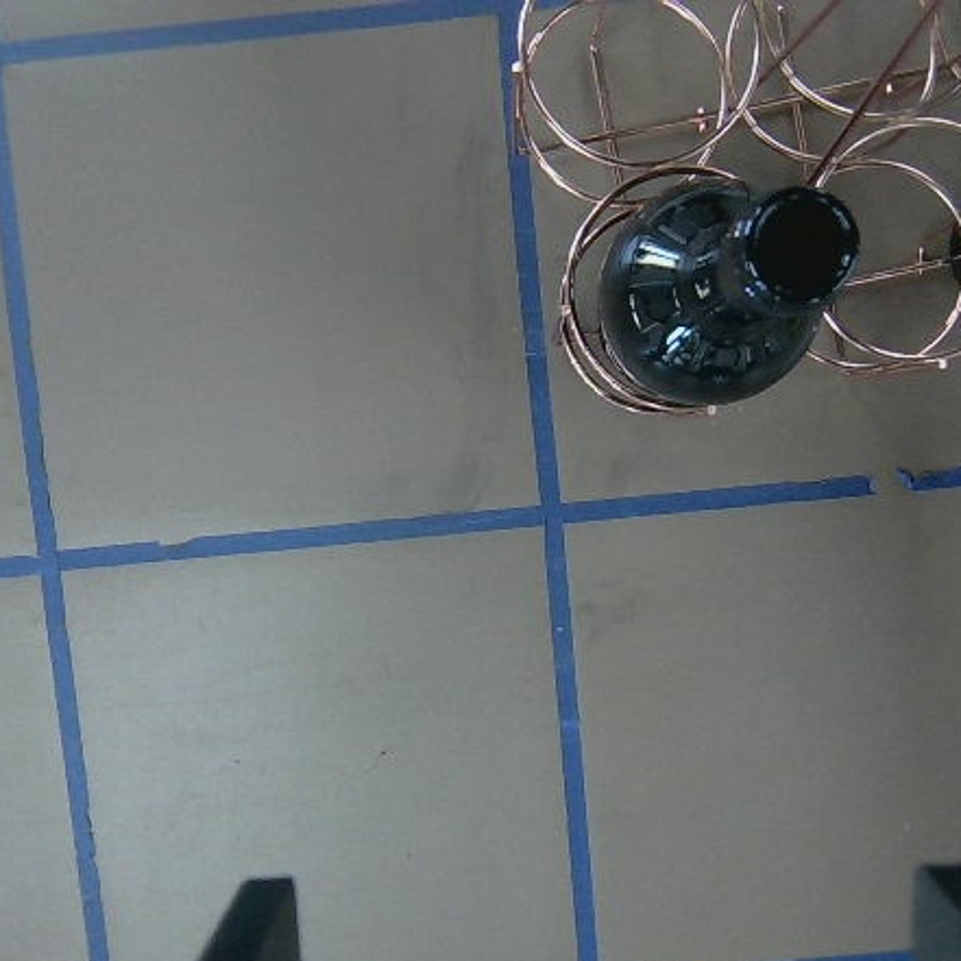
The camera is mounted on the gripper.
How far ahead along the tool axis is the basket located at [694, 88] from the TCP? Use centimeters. 33.3
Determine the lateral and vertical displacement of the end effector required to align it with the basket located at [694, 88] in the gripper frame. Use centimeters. 6.7 right and 23.2 up
